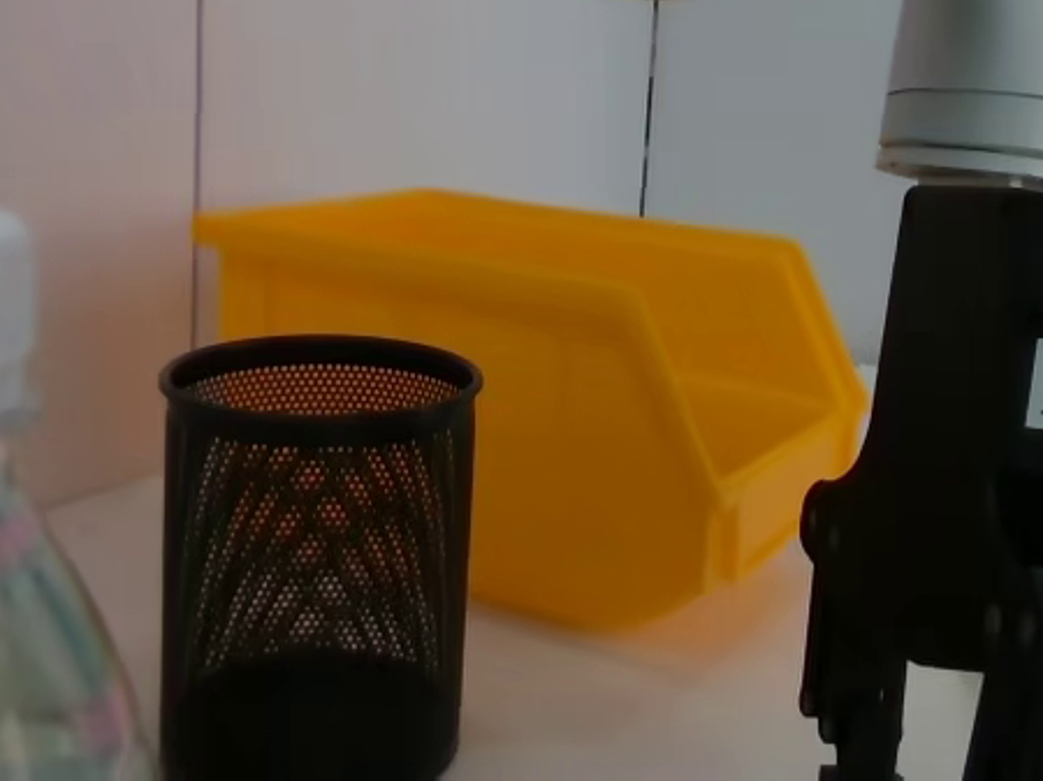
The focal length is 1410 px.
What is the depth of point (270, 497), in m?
0.337
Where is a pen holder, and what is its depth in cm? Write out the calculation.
Pixel: (311, 561)
Edges: (163, 558), (469, 558)
Span in pixels = 469 - 163 = 306 px
Real span ~ 7.7 cm
Distance = focal length * real span / span in pixels = 1410 * 7.7 / 306 = 35.5 cm
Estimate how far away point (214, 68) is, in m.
0.591
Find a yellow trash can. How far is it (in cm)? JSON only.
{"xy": [566, 388], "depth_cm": 44.8}
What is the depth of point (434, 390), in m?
0.403
